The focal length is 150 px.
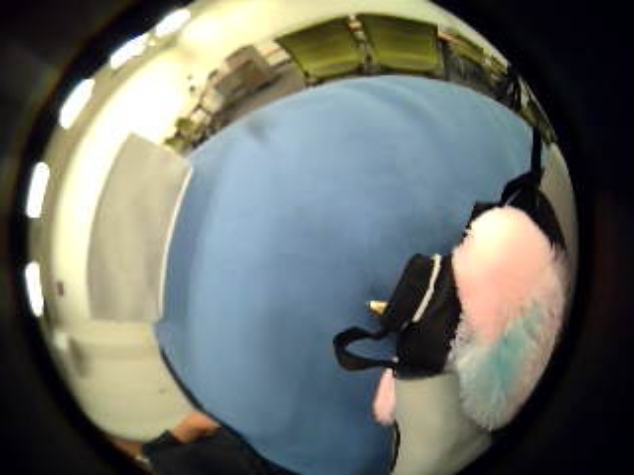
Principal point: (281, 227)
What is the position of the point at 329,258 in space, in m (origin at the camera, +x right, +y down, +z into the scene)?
(0.032, 0.021, 0.098)

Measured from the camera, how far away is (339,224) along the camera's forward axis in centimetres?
10.0

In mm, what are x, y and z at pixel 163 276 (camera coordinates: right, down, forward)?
(-213, 88, 225)

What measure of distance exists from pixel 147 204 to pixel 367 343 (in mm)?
322

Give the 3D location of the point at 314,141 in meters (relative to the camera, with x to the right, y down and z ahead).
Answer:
(0.030, -0.080, 0.129)

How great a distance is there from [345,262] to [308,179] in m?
0.072

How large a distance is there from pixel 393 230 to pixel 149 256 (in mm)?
322

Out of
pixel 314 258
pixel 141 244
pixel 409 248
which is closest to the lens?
pixel 409 248

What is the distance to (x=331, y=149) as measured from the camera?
4.61 inches

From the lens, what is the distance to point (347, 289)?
86mm

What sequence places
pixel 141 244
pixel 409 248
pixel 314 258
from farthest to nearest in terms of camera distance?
1. pixel 141 244
2. pixel 314 258
3. pixel 409 248

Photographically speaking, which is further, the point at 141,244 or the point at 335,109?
the point at 141,244

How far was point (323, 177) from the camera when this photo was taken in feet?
0.378

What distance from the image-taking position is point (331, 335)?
0.083m

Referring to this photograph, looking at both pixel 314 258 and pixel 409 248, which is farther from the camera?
pixel 314 258

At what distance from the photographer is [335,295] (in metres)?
0.090

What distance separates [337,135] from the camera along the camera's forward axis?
0.382 ft

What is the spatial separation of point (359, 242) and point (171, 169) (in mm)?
302

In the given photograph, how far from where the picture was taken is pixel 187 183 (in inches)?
10.03

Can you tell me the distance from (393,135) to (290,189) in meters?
0.096

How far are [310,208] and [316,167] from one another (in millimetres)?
37

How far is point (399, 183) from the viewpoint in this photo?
8.4cm

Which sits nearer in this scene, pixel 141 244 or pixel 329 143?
pixel 329 143
